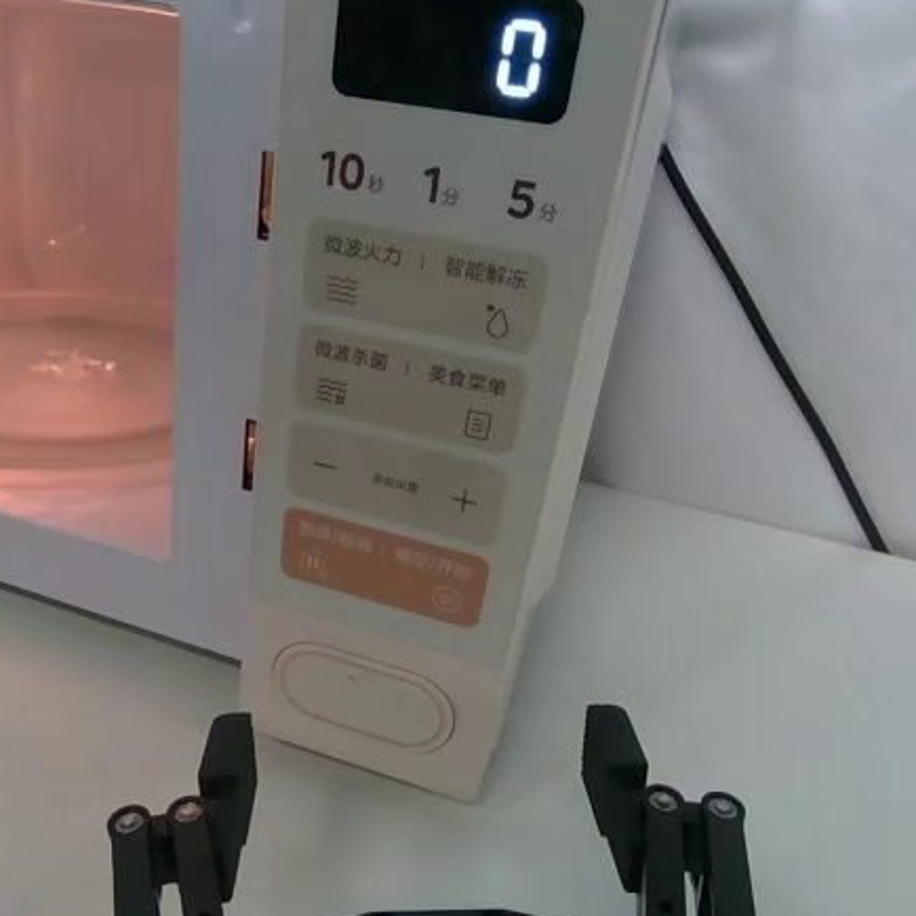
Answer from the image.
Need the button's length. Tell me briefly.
The longest side of the button is approximately 5.7cm.
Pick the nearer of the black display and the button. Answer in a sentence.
When the black display and the button are compared by distance to the camera, the closer is the black display.
